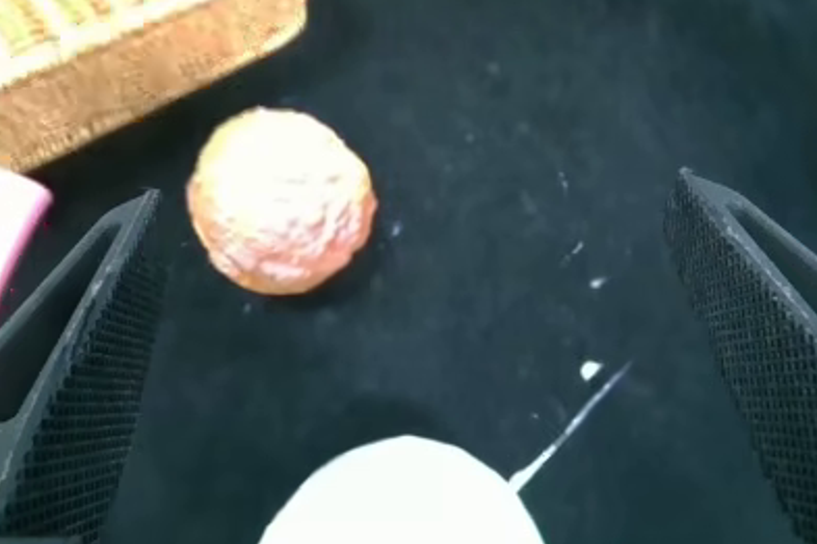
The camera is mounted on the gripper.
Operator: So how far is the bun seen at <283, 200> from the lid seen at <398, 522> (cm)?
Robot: about 11.9 cm
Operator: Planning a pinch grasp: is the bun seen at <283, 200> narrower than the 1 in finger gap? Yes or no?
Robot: no
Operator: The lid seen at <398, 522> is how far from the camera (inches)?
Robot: about 8.9 in
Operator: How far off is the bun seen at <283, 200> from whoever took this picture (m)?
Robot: about 0.247 m
